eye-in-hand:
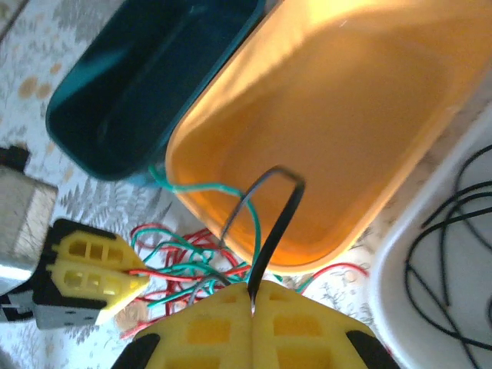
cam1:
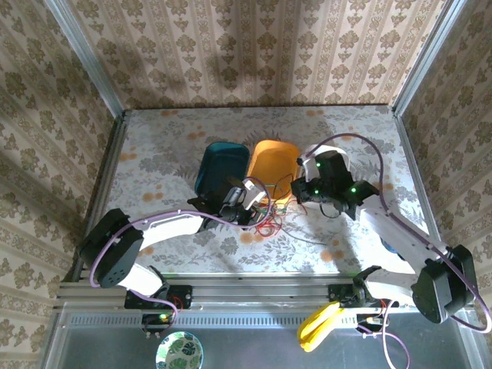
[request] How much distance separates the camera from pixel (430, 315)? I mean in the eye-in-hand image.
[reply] Approximately 8.0 inches.
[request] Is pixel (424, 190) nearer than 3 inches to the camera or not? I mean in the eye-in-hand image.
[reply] No.
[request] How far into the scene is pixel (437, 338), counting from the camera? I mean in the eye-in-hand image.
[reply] Approximately 7.8 inches.
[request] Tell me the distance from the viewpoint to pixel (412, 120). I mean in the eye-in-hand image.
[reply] Approximately 9.8 inches.
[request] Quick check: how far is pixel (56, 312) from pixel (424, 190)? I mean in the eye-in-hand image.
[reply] Approximately 8.6 inches.
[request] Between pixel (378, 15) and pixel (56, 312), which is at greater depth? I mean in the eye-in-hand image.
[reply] Pixel (378, 15).
